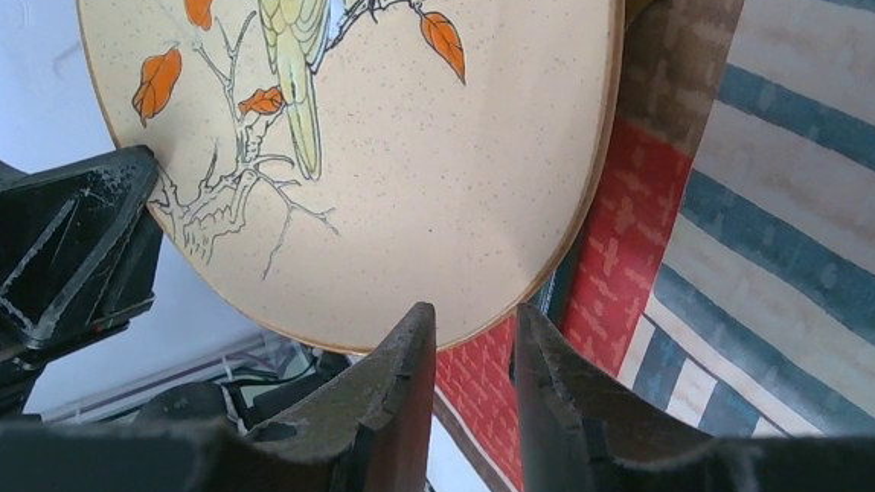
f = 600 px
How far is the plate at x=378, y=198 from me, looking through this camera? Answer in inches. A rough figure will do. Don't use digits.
seven inches
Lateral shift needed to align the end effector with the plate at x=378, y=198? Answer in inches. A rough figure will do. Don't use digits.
one inch left
